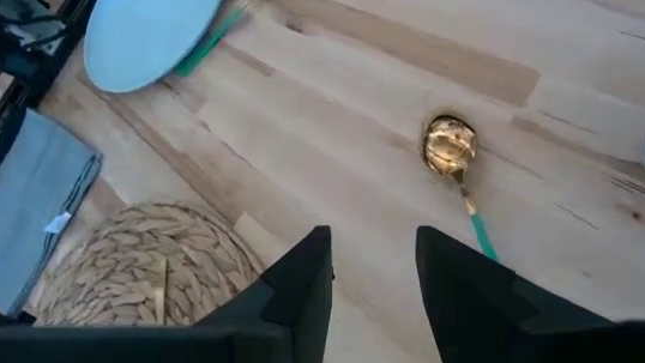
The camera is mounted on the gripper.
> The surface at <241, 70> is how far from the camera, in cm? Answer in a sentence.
From the lens, the surface at <241, 70> is about 42.7 cm away.
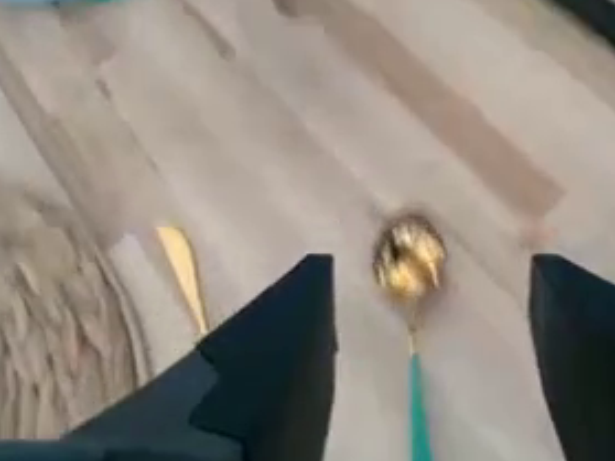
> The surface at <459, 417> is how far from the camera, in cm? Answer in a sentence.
From the lens, the surface at <459, 417> is about 38.5 cm away.
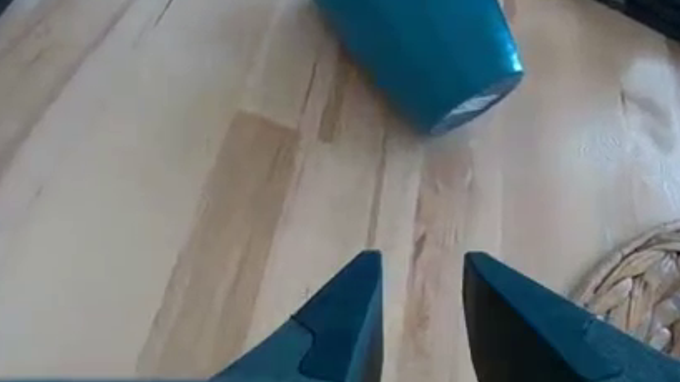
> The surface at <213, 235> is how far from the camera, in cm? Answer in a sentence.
From the lens, the surface at <213, 235> is about 20.2 cm away.
